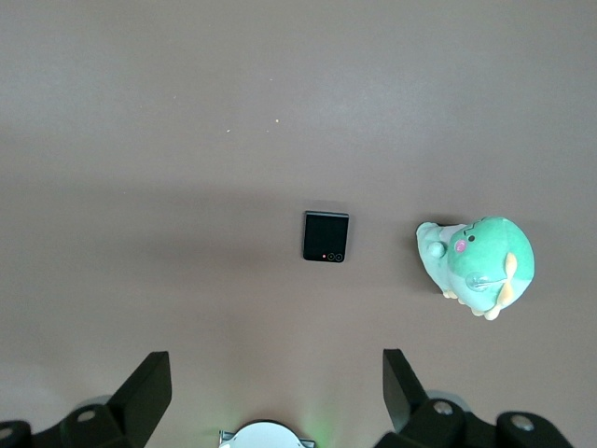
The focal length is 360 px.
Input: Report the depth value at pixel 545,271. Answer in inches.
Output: 24.3 in, roughly.
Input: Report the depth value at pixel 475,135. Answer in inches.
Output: 22.5 in, roughly.
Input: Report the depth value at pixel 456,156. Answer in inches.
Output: 22.8 in, roughly.
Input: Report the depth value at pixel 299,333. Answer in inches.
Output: 25.8 in, roughly.
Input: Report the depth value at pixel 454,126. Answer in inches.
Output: 22.4 in, roughly.
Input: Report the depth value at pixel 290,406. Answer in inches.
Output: 27.2 in, roughly.
